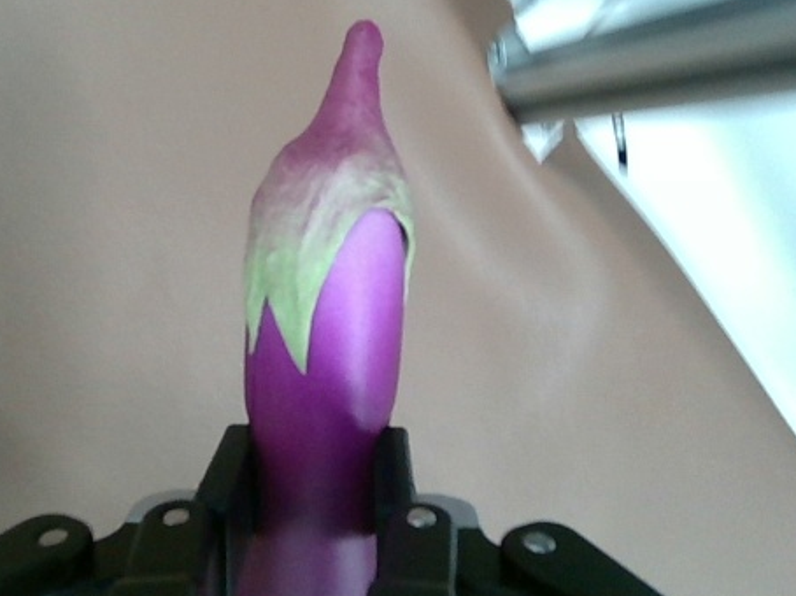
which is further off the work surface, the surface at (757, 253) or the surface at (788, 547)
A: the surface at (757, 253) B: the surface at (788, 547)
A
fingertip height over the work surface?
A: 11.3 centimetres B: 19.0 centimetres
B
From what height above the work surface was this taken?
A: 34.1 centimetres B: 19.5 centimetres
A
